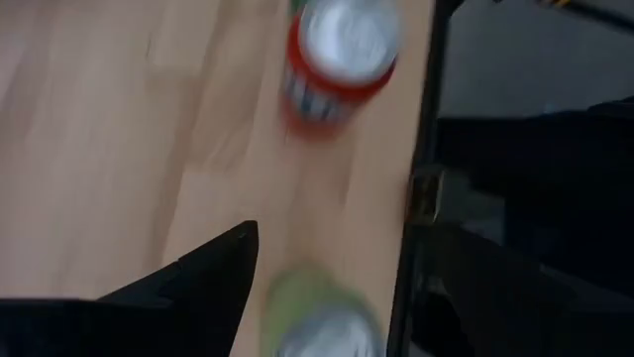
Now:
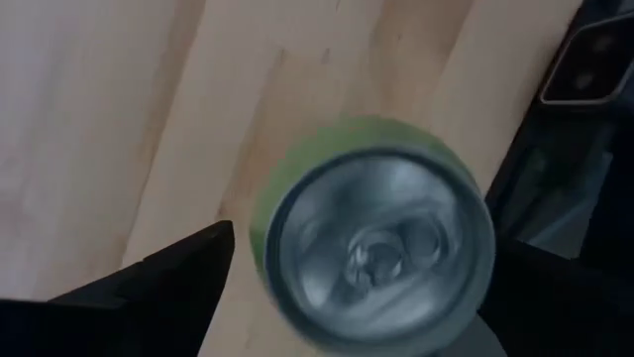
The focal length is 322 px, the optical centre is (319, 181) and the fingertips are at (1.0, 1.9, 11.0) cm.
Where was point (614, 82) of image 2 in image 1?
[434, 206]
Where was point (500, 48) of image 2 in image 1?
[375, 187]
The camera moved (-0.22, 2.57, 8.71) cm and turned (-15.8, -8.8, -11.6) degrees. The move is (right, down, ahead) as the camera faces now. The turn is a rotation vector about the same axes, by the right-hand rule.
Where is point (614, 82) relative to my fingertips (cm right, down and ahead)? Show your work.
Match in image 1: (434, 206)
Lens distortion: small
Without the rotation = (434, 206) rotated by (15.8, 8.8, 11.6) degrees = (496, 145)
Parallax in x = 496 − 614 = -118 px
Pixels from centre = 496 − 319 = 177 px
Depth = (focal length × move right − pixels from centre × move ahead) ÷ parallax = (322 × (-0.22) − 177 × 8.71) ÷ (-118) = (-70.84 − 1541.67) ÷ (-118) = -1612.51 ÷ (-118) = 13.7 cm
Right of the camera = (x − centre x) × depth ÷ focal length = (614 − 319) × 13.7 ÷ 322 = 12.6 cm
Down from the camera = (y − centre y) × depth ÷ focal length = (82 − 181) × 13.7 ÷ 322 = -4.2 cm
From the fingertips = (right, down, depth) − fingertips = (12.6, -4.2, 13.7) − (1.0, 1.9, 11.0) = (11.6, -6.1, 2.7) cm
Is that point where the fingertips would close? no
